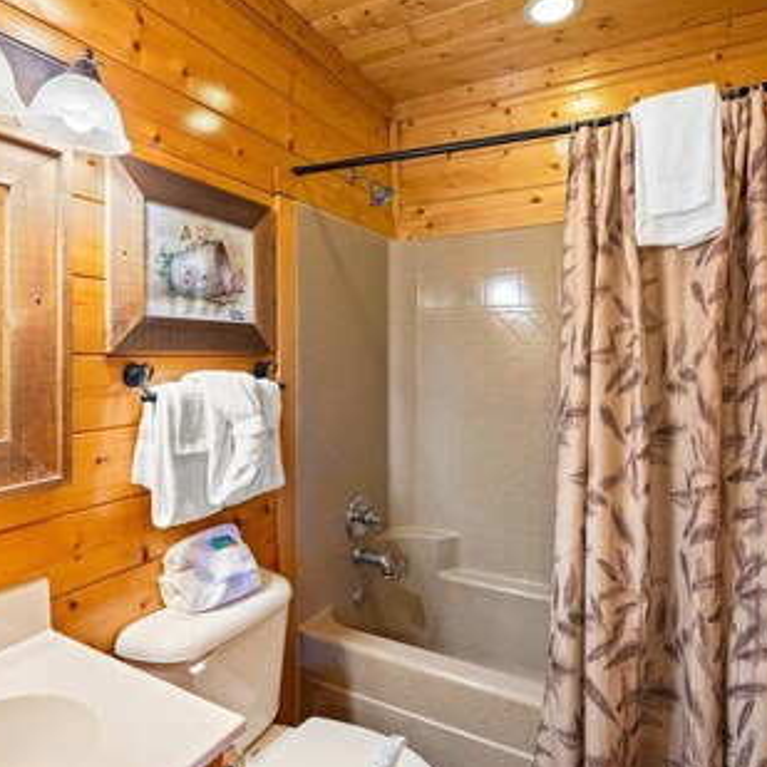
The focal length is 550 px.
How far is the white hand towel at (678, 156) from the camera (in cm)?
127.4
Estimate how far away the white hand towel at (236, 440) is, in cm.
137.9
